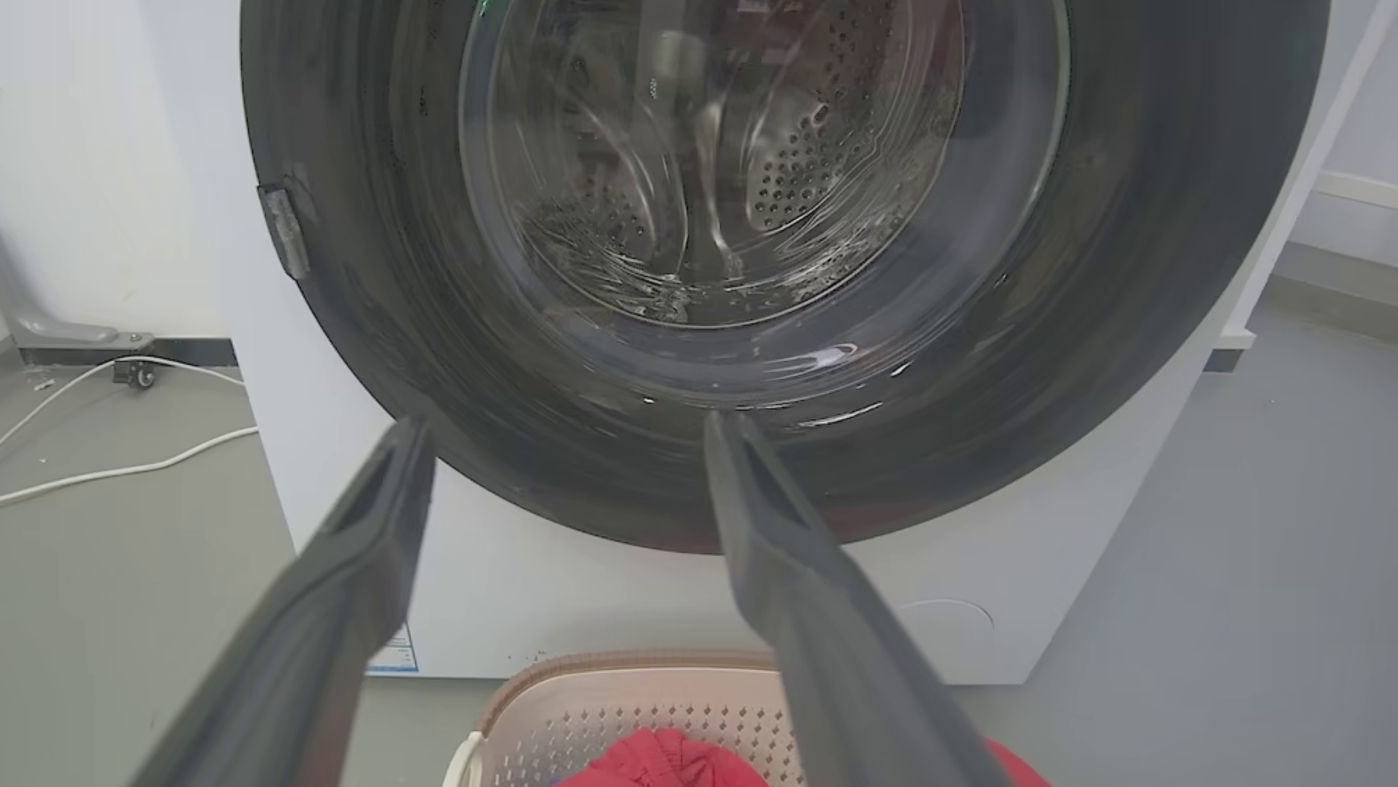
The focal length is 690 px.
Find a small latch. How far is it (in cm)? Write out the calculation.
Pixel: (283, 229)
Edge pixels: (271, 186), (300, 280)
Size in the image = √((300 - 271)² + (280 - 186)²) = 98 px
Actual size ≈ 4.7 cm
Distance = focal length × actual size / size in the image = 690 × 4.7 / 98 = 33.1 cm
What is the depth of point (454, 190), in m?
0.371
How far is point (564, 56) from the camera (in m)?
0.361
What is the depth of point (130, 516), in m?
0.826
